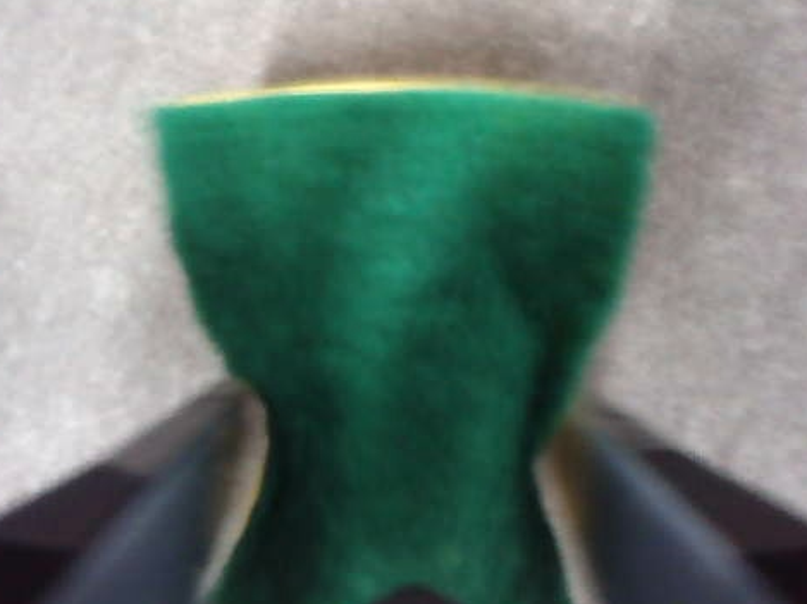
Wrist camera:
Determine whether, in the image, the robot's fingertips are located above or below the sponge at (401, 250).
below
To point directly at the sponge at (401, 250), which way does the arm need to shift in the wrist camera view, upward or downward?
up
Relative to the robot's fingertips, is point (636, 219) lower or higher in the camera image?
higher
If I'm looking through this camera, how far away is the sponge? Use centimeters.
10 centimetres
